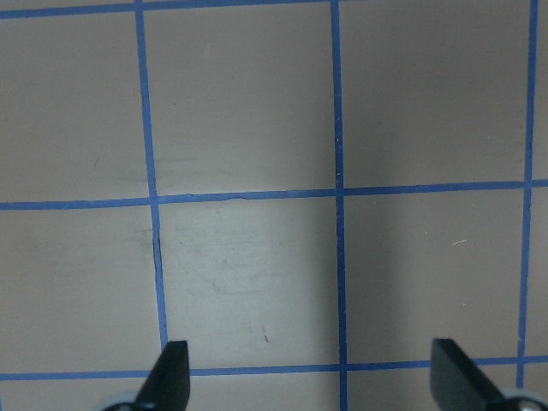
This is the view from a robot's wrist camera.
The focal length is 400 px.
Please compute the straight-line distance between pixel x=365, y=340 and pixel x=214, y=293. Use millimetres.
213 mm
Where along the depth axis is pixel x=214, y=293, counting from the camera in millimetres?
529 mm
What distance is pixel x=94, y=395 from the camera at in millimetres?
547 mm
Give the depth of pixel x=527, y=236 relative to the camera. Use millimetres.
515 mm
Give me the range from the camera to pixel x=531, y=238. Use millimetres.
516 mm
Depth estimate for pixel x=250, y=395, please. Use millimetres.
545 mm
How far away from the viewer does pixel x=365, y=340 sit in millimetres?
534 mm
